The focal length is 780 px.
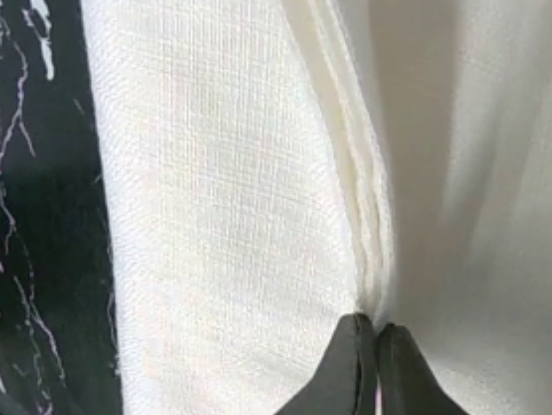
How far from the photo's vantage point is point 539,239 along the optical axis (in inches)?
4.97

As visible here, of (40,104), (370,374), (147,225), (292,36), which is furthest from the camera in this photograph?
(40,104)

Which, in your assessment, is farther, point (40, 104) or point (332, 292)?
point (40, 104)

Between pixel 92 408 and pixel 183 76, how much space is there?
0.171 meters

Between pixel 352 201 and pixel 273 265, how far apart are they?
28mm

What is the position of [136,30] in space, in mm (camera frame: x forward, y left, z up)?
(162, 27, 35)

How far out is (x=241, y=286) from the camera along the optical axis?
171 millimetres

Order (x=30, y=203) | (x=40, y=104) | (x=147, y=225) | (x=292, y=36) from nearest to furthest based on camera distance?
(x=292, y=36) < (x=147, y=225) < (x=40, y=104) < (x=30, y=203)

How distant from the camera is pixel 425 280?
0.143 m

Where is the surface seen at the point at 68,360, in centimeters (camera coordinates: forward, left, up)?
(28.6, 7.2, -5.4)

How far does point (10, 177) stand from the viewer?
25.4 centimetres

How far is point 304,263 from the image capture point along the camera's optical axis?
158 millimetres

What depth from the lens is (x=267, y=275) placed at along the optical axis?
16.5cm

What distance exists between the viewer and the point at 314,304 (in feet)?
0.529

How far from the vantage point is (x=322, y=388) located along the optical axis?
0.343 ft

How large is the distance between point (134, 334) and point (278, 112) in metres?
0.084

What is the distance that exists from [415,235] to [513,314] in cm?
2.3

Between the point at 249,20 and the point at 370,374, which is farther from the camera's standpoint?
the point at 249,20

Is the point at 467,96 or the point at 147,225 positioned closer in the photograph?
the point at 467,96

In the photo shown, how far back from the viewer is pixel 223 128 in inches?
6.19

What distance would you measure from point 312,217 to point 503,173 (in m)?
0.041

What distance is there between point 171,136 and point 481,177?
6.8 centimetres

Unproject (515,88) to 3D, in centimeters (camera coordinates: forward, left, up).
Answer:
(11.9, -3.7, 1.9)
